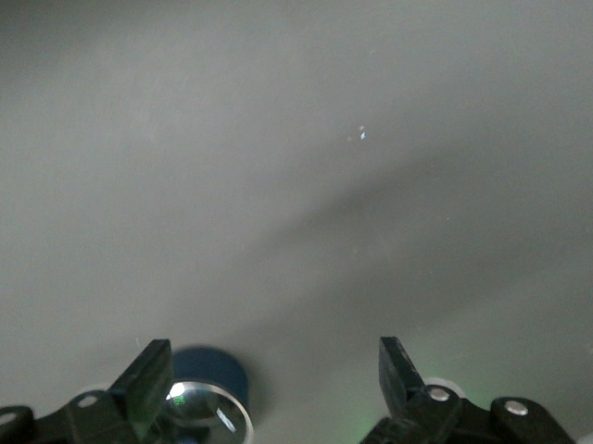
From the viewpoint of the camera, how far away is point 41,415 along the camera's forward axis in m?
0.564

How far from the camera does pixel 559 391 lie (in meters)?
0.679

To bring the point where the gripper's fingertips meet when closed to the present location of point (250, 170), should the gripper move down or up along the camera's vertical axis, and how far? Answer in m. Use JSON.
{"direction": "up", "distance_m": 0.137}

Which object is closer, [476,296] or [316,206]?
[316,206]

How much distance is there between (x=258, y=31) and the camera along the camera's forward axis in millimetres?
431

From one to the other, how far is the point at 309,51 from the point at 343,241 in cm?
26.1

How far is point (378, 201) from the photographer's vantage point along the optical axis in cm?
51.7

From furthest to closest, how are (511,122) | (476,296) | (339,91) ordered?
(476,296), (511,122), (339,91)

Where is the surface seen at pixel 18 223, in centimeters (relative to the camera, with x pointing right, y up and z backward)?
(-36.9, 0.3, -46.9)

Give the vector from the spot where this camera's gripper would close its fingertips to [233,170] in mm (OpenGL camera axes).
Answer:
(-78, 136, -316)

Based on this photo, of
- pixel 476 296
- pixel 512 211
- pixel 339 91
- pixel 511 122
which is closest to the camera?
pixel 339 91

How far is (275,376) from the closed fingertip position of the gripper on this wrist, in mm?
470

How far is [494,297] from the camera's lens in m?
0.592

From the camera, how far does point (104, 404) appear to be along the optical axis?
0.337 feet

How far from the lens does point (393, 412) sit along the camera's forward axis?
127mm

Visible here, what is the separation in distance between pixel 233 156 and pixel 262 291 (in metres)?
0.205

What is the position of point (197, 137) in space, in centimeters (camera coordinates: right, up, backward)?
(-13.1, 11.4, -46.1)

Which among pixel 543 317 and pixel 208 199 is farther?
pixel 543 317

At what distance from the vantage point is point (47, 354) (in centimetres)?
53.2

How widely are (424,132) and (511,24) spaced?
171 millimetres

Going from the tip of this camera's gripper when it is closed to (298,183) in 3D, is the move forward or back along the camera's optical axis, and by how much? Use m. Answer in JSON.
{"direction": "forward", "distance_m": 0.332}

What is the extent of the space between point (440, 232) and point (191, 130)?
0.386m

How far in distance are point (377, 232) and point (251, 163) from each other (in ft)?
0.687

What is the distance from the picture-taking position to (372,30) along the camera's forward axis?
1.460 ft

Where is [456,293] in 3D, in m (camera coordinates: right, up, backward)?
(0.255, -0.110, -0.582)
